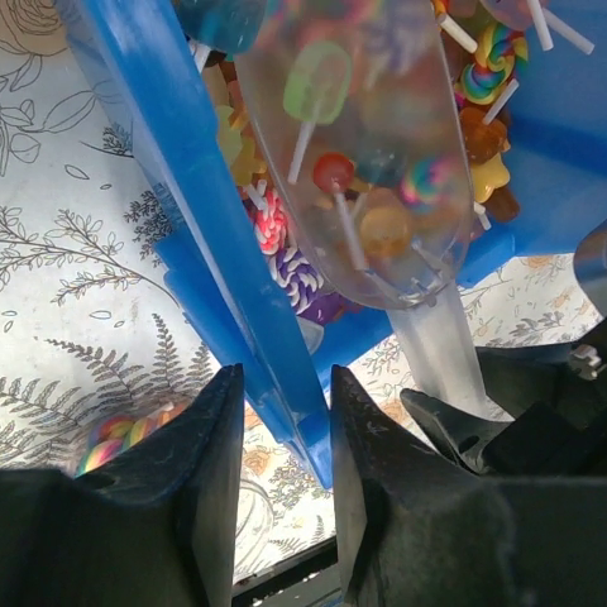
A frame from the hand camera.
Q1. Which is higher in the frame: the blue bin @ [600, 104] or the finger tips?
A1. the blue bin @ [600, 104]

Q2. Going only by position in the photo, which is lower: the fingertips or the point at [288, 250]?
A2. the fingertips

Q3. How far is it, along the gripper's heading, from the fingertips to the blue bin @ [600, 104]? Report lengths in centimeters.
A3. 8.9 cm

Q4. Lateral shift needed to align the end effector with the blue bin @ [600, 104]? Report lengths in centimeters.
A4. 10.5 cm to the right

